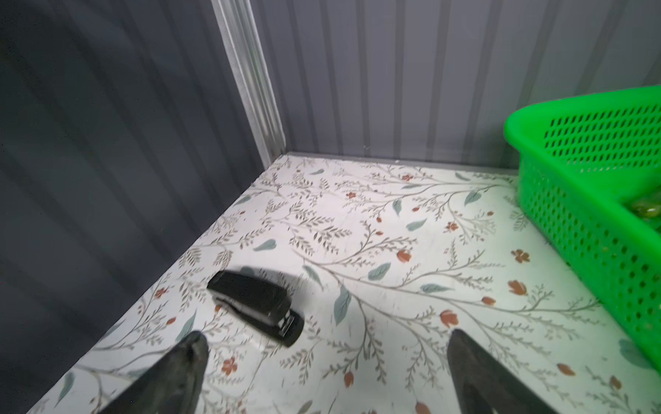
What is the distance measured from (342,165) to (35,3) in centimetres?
38.2

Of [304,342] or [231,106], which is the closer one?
[304,342]

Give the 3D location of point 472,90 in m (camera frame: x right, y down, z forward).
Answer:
(0.198, -0.153, 0.349)

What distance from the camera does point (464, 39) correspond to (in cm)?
32.2

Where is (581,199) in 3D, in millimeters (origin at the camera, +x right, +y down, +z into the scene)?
(185, -5, 189)

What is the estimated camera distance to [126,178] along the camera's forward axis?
11.32 inches

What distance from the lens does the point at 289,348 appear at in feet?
0.753

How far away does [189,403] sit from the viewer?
0.275ft

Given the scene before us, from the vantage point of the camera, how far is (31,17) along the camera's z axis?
0.679 ft

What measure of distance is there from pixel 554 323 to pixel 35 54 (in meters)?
0.502

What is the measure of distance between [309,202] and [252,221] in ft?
0.290

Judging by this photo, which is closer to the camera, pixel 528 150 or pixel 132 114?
pixel 528 150

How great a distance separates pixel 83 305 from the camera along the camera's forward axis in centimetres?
26.2

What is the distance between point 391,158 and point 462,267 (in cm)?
24.1

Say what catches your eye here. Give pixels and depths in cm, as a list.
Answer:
- black stapler (256,312): 21.0 cm

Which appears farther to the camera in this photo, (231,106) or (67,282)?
(231,106)

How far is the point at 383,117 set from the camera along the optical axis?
41.6 centimetres

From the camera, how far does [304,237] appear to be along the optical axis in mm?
330
